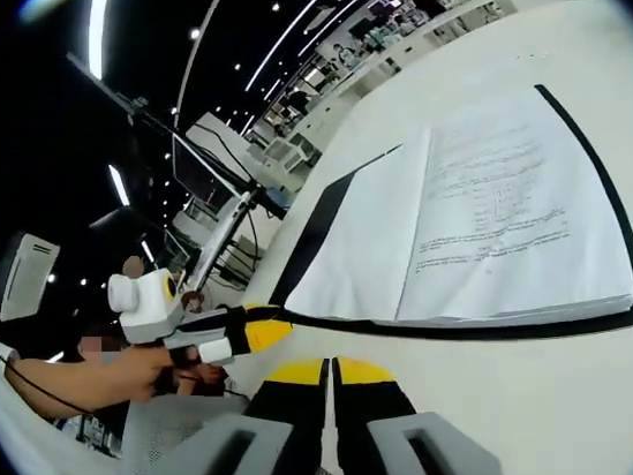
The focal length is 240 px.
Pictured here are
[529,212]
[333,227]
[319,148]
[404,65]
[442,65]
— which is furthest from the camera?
[319,148]

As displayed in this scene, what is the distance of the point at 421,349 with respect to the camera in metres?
0.15

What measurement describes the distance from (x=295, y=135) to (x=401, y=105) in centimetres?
284.8

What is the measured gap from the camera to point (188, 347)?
7.81 inches

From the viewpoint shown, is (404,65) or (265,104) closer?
(404,65)

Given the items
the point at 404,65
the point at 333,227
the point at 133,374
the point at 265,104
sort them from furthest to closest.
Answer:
the point at 265,104
the point at 404,65
the point at 333,227
the point at 133,374

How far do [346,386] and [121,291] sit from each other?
0.23 meters

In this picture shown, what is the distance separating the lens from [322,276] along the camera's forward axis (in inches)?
12.78

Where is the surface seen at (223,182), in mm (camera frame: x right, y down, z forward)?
(-220, -131, 537)

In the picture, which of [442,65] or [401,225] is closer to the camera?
[401,225]

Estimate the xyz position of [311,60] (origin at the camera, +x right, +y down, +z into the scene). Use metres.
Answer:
(-0.150, -4.314, 4.780)

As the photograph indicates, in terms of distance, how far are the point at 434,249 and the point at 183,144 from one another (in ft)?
1.84

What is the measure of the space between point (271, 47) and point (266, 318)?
5936 mm

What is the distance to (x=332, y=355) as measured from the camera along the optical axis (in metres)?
0.22

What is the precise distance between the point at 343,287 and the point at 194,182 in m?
0.62

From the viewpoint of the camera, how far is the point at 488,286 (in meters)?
0.13

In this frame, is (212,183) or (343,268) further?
(212,183)

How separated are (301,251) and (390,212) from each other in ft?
0.69

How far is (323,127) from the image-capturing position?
2.62 metres

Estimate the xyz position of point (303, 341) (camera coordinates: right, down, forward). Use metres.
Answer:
(-0.016, 0.125, 0.274)

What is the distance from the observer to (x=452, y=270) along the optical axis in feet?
0.53

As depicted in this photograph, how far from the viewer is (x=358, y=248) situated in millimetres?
293

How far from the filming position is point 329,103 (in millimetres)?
2531
